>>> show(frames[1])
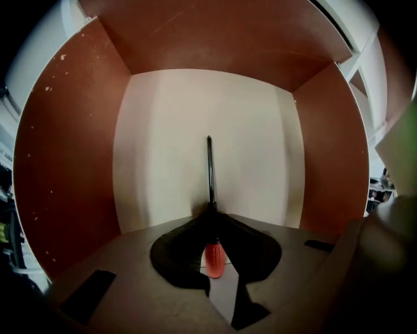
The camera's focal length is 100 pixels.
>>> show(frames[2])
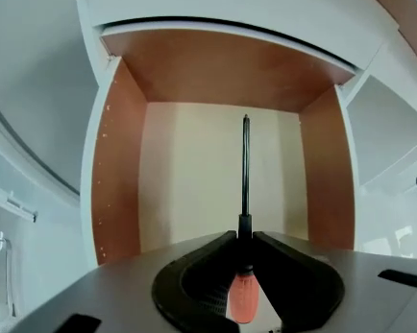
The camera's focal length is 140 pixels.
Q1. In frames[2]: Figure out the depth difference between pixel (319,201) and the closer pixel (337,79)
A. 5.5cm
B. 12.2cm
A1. A

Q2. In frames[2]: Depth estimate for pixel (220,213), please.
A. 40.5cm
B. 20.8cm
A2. B

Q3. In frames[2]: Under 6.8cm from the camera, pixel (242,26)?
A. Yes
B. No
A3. B

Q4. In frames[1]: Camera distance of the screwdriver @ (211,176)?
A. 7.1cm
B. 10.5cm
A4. B

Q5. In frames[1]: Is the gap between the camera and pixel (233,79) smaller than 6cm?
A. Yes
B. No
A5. B

